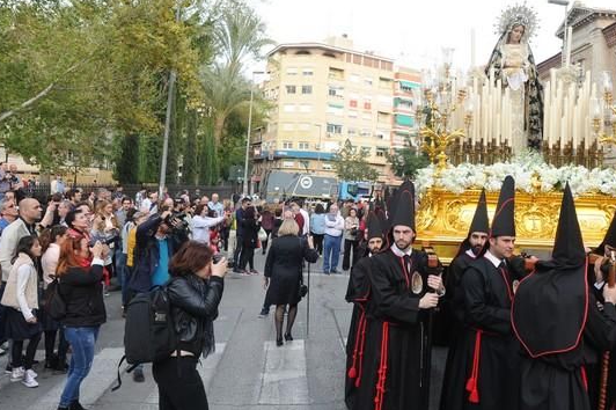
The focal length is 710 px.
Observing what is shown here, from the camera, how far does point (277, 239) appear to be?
1068cm

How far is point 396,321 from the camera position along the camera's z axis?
5.76 m

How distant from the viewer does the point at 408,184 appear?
714 cm

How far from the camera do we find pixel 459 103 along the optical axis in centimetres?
894

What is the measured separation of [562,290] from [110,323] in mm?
8767

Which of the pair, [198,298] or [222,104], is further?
[222,104]

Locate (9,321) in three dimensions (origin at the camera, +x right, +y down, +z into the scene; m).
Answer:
(-3.26, 1.27, 8.13)

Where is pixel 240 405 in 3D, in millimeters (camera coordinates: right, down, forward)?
(-684, 2044, 7447)

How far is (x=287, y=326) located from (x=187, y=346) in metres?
5.64

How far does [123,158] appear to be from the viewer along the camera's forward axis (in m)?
34.5

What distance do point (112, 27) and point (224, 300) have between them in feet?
31.4

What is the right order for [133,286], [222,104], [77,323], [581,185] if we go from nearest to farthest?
[77,323] → [581,185] → [133,286] → [222,104]

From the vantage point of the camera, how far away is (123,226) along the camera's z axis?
14221 mm

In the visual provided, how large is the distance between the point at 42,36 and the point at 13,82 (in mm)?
1857

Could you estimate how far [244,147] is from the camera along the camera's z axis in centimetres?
6807

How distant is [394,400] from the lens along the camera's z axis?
5785 mm

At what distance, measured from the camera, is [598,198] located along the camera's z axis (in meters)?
8.17

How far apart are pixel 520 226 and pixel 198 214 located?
9623mm

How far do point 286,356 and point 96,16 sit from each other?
13.2m

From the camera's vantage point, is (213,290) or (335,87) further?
(335,87)

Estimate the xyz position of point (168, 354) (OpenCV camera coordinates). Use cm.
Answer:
(-96, 104, 509)

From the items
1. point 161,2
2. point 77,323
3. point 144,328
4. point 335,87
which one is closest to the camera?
point 144,328

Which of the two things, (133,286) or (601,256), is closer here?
(601,256)
